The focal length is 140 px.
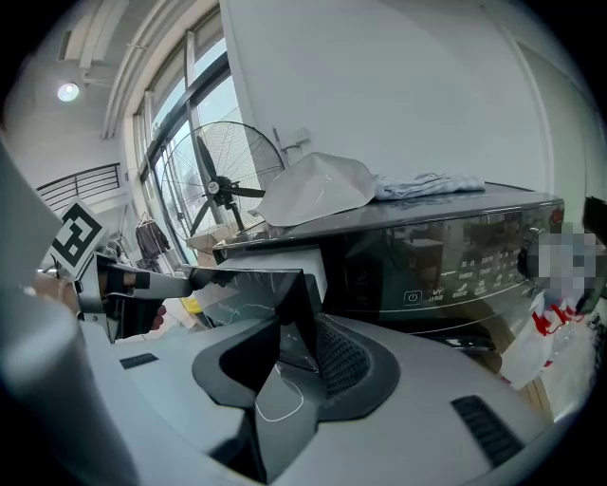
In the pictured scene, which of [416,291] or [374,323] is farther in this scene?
[374,323]

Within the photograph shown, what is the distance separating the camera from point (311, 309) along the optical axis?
97 millimetres

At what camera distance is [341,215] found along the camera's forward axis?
0.173 m

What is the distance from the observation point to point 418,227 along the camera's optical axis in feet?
0.319

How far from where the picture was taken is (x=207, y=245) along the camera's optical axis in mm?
1046

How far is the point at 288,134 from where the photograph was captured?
73.1cm

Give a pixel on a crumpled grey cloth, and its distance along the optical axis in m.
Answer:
(427, 183), 0.164 m

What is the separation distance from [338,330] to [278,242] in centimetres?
10.8

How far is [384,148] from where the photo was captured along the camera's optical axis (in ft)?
2.007

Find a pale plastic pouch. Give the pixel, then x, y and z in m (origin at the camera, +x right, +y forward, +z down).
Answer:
(318, 191), at (0.024, 0.186, -0.073)

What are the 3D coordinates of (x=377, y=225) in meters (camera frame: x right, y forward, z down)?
(0.064, 0.111, -0.016)

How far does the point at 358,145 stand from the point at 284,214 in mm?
761

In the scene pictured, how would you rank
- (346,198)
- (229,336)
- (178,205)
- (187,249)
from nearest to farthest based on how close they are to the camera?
1. (229,336)
2. (346,198)
3. (178,205)
4. (187,249)

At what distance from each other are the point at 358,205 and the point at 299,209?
3.55 inches

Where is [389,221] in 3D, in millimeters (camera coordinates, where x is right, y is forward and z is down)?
(74, 108, -20)

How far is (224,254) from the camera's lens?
0.743 ft

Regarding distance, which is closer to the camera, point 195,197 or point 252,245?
point 252,245

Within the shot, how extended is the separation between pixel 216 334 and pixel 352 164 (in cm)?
24.6

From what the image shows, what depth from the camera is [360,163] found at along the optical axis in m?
0.195

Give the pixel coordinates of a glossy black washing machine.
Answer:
(456, 256)
